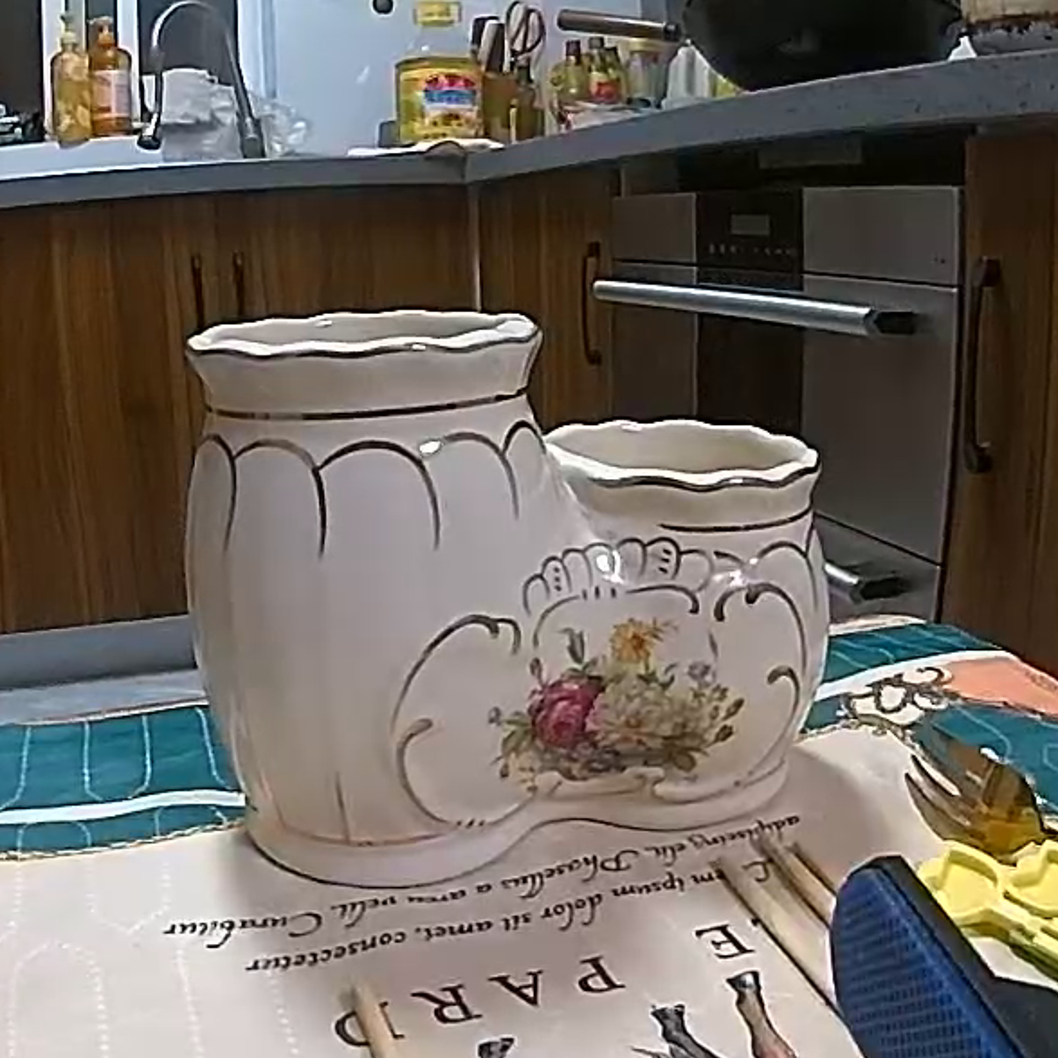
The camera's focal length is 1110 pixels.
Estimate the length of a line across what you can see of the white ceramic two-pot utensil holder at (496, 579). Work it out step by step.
Real size ≈ 16.1 cm
Edge pixels: (190, 613), (821, 565)
Size in the image = sqrt((821 - 190)^2 + (613 - 565)^2) = 633 px
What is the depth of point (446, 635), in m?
0.241
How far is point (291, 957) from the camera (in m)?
0.239
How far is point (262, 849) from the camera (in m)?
0.284
